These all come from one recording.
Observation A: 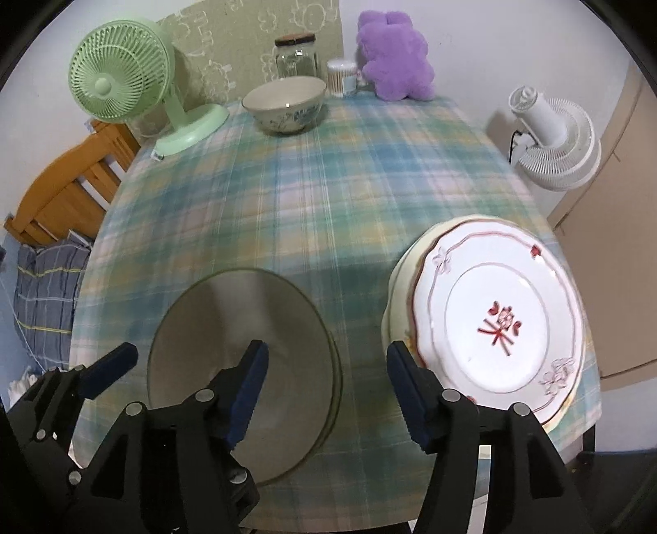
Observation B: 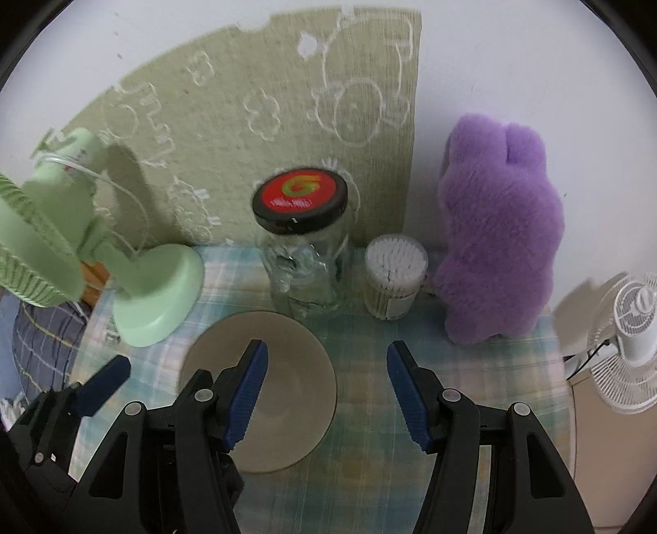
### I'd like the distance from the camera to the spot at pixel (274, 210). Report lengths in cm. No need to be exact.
17 cm

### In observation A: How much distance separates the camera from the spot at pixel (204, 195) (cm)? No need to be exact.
30 cm

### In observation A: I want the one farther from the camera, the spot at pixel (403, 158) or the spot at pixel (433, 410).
the spot at pixel (403, 158)

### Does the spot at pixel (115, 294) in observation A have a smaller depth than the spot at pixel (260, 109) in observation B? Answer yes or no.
no

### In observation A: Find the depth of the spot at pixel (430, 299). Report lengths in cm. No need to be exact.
17 cm

